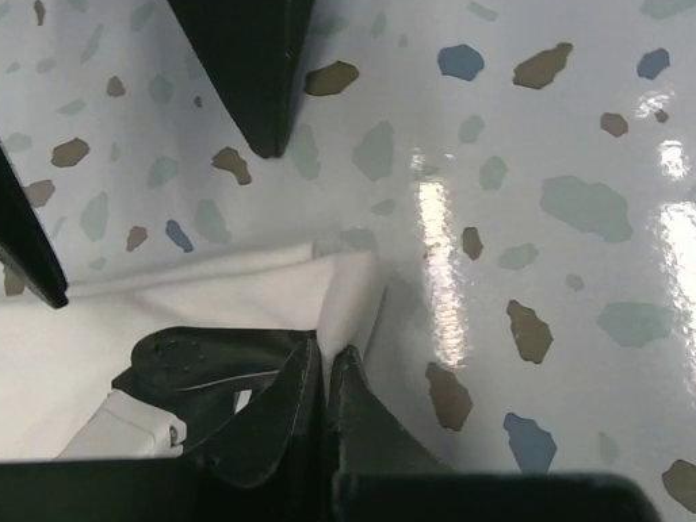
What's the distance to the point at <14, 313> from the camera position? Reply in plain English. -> I'd estimate 19.7 cm.
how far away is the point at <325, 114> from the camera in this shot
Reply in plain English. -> I'd say 18.6 cm.
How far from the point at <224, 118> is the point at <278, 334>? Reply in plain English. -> Straight line: 9.1 cm.
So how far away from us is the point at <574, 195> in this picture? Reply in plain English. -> Somewhere near 15.4 cm.
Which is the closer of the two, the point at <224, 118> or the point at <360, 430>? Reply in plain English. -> The point at <360, 430>, it seems.
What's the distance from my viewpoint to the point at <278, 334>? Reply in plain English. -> 15.7 cm from the camera.
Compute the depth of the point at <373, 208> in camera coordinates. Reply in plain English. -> I'd say 17.5 cm.
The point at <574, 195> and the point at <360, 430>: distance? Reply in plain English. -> Roughly 10.5 cm in a straight line.
